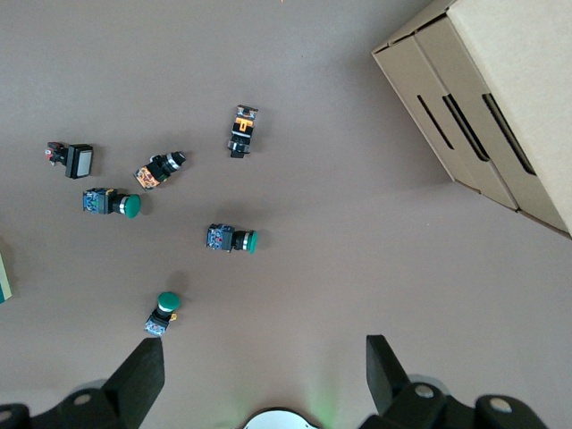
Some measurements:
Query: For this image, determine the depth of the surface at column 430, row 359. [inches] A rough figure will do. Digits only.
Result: 26
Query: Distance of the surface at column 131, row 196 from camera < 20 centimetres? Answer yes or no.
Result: No
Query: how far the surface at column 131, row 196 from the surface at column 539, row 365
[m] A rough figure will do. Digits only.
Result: 0.82
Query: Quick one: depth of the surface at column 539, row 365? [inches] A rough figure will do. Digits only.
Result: 27
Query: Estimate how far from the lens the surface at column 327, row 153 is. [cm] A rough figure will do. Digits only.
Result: 54
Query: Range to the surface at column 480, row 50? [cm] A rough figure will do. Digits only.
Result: 27
